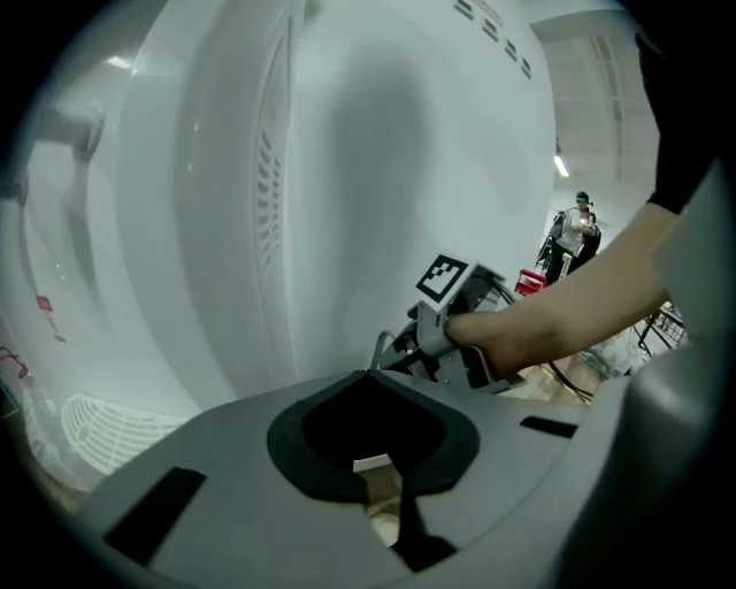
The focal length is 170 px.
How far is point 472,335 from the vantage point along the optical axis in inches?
5.71

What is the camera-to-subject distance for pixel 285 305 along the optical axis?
1.066ft

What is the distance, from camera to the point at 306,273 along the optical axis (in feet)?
1.044

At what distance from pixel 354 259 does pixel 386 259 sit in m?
0.073

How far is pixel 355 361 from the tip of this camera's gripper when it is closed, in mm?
387

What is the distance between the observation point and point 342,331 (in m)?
0.406

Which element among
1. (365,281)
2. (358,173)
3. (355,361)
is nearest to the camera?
(358,173)

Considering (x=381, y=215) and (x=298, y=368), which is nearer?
(x=381, y=215)

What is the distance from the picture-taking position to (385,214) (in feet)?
1.065

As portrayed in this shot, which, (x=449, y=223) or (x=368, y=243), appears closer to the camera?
(x=368, y=243)

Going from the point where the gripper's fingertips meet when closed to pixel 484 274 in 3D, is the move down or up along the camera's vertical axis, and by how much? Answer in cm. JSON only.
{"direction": "up", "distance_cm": 7.3}

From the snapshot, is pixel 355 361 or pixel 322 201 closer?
pixel 322 201

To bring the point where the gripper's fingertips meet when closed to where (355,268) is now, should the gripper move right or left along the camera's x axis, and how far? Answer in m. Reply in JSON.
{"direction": "left", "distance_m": 0.032}

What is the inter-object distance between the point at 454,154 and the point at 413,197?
0.162 meters

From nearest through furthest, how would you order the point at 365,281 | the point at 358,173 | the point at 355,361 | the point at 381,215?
1. the point at 358,173
2. the point at 381,215
3. the point at 365,281
4. the point at 355,361

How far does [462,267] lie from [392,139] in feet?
0.937

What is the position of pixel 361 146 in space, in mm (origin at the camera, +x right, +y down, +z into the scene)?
(-11, -258, 254)

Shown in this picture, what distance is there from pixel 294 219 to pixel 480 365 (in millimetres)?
328

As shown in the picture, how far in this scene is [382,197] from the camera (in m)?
0.308

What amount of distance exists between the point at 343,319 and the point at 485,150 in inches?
23.03

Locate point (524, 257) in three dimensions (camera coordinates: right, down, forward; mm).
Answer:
(715, -160, 622)

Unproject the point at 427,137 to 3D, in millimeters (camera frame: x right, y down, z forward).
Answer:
(123, -323, 279)

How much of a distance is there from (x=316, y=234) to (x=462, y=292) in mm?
252

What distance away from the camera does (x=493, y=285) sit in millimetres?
170

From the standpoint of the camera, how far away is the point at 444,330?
15.7 cm

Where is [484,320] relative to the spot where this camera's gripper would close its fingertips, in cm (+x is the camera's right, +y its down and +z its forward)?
(10.1, -2.7, 3.3)

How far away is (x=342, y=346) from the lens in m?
0.425
